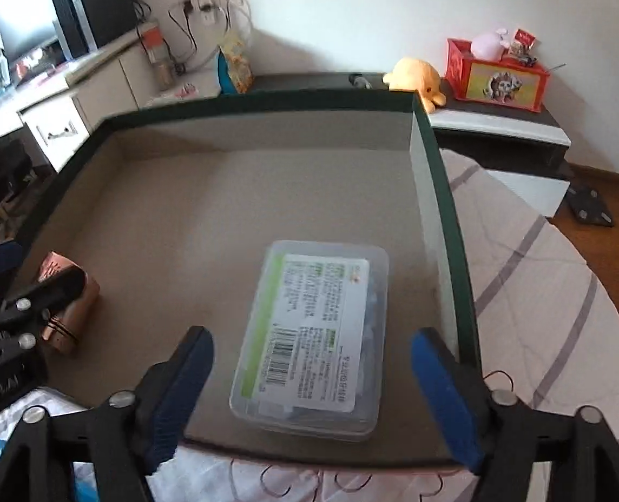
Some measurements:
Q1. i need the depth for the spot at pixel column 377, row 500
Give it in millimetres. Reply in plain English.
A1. From the lens, the spot at pixel column 377, row 500 is about 115 mm away.

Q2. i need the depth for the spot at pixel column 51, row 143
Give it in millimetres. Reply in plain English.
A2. From the lens, the spot at pixel column 51, row 143 is about 840 mm away.

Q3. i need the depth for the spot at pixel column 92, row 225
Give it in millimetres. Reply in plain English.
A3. From the lens, the spot at pixel column 92, row 225 is about 237 mm away.

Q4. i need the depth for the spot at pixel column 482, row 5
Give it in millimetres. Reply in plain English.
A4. From the lens, the spot at pixel column 482, row 5 is about 803 mm away.

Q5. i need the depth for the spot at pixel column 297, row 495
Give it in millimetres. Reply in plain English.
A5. From the lens, the spot at pixel column 297, row 495 is about 121 mm away.

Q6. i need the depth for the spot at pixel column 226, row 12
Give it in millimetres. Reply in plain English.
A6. From the lens, the spot at pixel column 226, row 12 is about 957 mm away.

